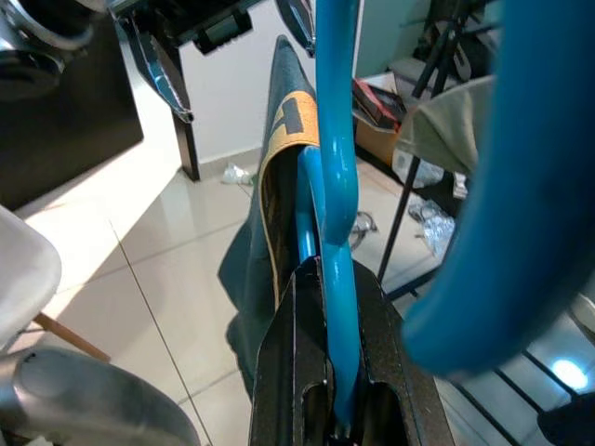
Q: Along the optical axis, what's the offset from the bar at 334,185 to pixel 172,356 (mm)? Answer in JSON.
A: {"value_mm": 1049}
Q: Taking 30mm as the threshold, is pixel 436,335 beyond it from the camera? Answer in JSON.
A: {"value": true}
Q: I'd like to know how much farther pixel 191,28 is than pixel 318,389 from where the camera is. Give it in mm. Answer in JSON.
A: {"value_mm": 157}
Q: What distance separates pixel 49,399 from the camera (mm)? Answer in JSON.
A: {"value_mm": 337}
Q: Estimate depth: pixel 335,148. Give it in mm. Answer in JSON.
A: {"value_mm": 64}
